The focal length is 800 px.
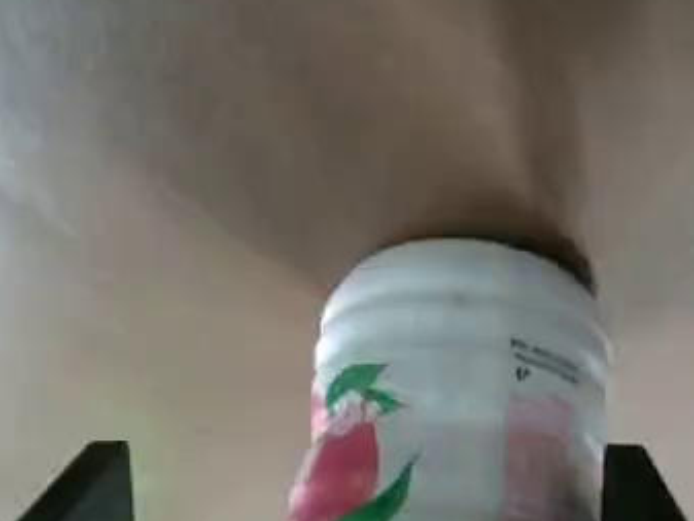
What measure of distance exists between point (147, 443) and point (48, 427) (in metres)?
0.038

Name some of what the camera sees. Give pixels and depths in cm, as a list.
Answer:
- bottle [452, 454]: 13.5 cm

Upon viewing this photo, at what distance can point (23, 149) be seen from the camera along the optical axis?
0.169 metres

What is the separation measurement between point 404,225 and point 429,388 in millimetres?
40

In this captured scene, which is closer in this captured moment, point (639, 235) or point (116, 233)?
point (639, 235)

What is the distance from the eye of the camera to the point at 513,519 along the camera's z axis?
0.129 metres

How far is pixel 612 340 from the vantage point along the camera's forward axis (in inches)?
7.73

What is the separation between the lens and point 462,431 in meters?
0.137

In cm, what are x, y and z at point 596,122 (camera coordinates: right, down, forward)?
(4.3, -2.4, 13.4)

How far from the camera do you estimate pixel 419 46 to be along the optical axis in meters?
0.127

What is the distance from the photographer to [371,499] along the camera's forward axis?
0.134 meters

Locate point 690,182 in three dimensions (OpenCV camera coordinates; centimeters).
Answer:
(6.4, -1.4, 14.3)

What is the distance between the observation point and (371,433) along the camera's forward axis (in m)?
0.142

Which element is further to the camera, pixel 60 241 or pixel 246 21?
pixel 60 241

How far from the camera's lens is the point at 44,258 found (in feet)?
0.679

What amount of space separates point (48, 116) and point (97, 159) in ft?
0.045

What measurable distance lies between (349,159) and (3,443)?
253 mm

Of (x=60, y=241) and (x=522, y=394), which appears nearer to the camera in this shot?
(x=522, y=394)
